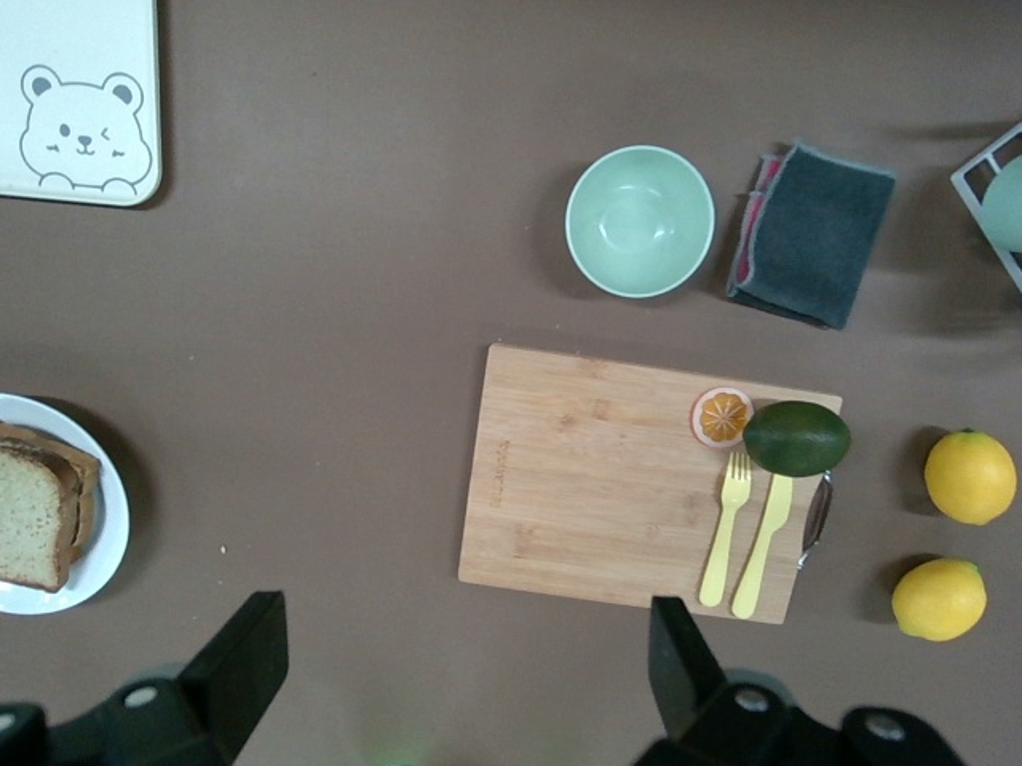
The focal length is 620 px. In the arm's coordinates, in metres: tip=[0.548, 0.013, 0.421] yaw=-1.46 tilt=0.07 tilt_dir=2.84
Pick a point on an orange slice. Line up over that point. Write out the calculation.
Orange slice: pixel (722, 414)
Spot straight below the gripper: (510, 372)
Error right in the image ≈ 0.193 m
Error up in the image ≈ -0.040 m
Image right, in the arm's axes = (cos(yaw), sin(yaw)) = (cos(-1.46), sin(-1.46)) = (0.111, -0.994)
Image up, in the arm's axes = (-sin(yaw), cos(yaw)) = (0.994, 0.111)
Move = error right * image right + error up * image up = 0.193 * (0.111, -0.994) + (-0.040) * (0.994, 0.111) = (-0.018, -0.196) m
Goal = tip + move = (0.548, 0.013) + (-0.018, -0.196) = (0.530, -0.183) m
Length of the move = sqrt((-0.018)^2 + (-0.196)^2) = 0.197 m
Lined up already (within 0.02 m)? 0.197 >= 0.02, so no
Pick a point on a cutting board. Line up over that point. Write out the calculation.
Cutting board: pixel (594, 485)
Spot straight below the gripper: (510, 372)
Error right in the image ≈ 0.078 m
Error up in the image ≈ -0.109 m
Image right, in the arm's axes = (cos(yaw), sin(yaw)) = (cos(-1.46), sin(-1.46)) = (0.111, -0.994)
Image up, in the arm's axes = (-sin(yaw), cos(yaw)) = (0.994, 0.111)
Move = error right * image right + error up * image up = 0.078 * (0.111, -0.994) + (-0.109) * (0.994, 0.111) = (-0.100, -0.090) m
Goal = tip + move = (0.548, 0.013) + (-0.100, -0.090) = (0.448, -0.077) m
Length of the move = sqrt((-0.100)^2 + (-0.090)^2) = 0.135 m
Lined up already (within 0.02 m)? 0.135 >= 0.02, so no
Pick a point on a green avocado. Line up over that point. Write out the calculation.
Green avocado: pixel (792, 438)
Spot straight below the gripper: (510, 372)
Error right in the image ≈ 0.236 m
Error up in the image ≈ -0.048 m
Image right, in the arm's axes = (cos(yaw), sin(yaw)) = (cos(-1.46), sin(-1.46)) = (0.111, -0.994)
Image up, in the arm's axes = (-sin(yaw), cos(yaw)) = (0.994, 0.111)
Move = error right * image right + error up * image up = 0.236 * (0.111, -0.994) + (-0.048) * (0.994, 0.111) = (-0.022, -0.240) m
Goal = tip + move = (0.548, 0.013) + (-0.022, -0.240) = (0.526, -0.227) m
Length of the move = sqrt((-0.022)^2 + (-0.240)^2) = 0.241 m
Lined up already (within 0.02 m)? 0.241 >= 0.02, so no
